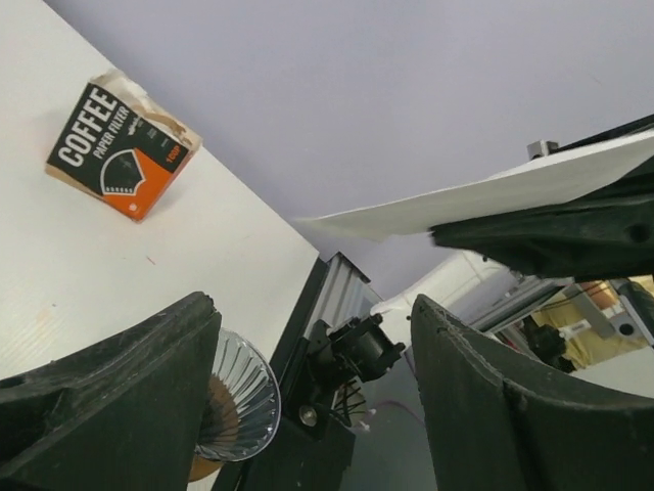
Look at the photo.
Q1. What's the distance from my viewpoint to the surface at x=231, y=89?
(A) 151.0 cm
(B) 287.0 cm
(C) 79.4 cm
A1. (C)

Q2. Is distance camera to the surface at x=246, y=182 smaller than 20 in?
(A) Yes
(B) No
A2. (B)

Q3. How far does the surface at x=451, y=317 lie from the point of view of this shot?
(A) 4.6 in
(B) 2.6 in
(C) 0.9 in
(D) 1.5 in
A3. (A)

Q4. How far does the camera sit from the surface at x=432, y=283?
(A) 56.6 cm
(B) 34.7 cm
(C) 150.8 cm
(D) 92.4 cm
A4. (A)

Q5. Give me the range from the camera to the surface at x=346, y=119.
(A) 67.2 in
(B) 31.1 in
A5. (B)

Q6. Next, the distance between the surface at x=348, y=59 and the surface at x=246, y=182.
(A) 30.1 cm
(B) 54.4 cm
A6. (A)

